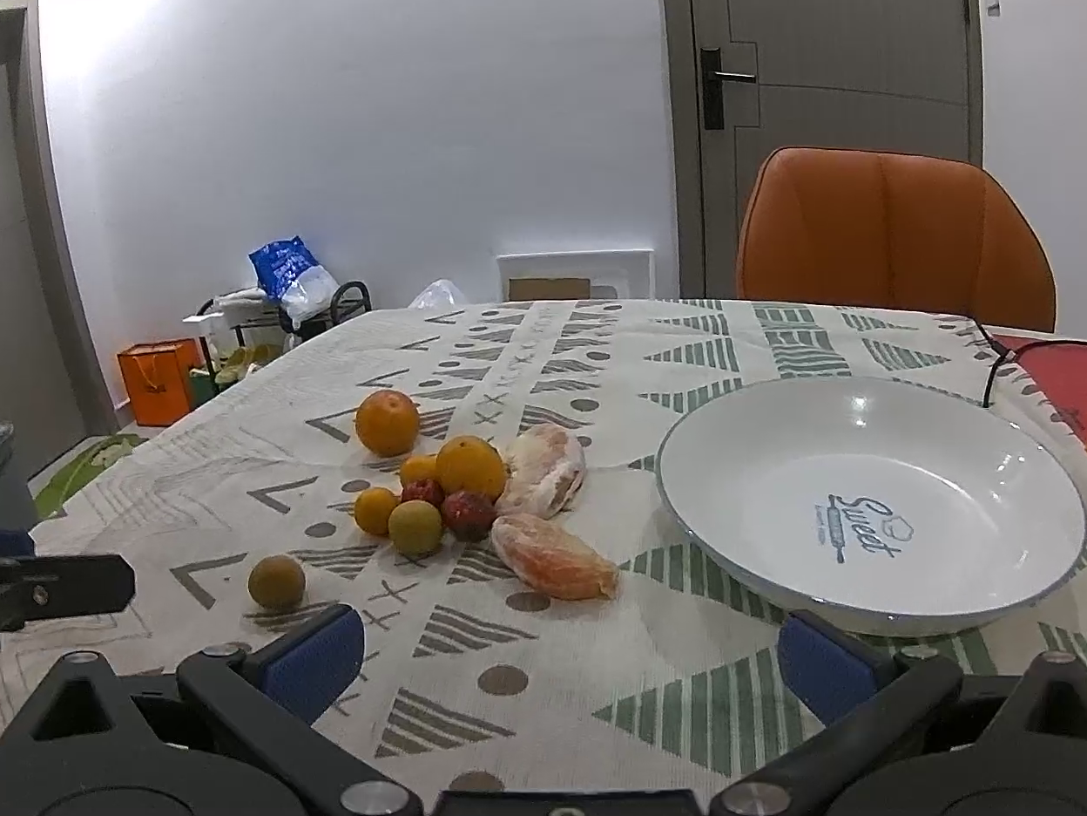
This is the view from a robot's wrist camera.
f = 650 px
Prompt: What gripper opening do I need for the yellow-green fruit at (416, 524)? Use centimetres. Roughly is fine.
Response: Probably around 3 centimetres.

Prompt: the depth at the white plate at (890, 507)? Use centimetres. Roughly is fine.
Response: Roughly 30 centimetres.

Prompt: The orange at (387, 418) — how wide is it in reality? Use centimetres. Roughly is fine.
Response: My estimate is 4 centimetres.

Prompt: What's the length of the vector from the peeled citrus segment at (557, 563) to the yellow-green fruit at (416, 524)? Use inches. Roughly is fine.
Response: Looks like 3 inches.

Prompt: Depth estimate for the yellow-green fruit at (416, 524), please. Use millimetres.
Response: I'd estimate 303 millimetres.

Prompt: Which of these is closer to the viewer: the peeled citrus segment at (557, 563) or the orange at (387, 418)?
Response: That would be the peeled citrus segment.

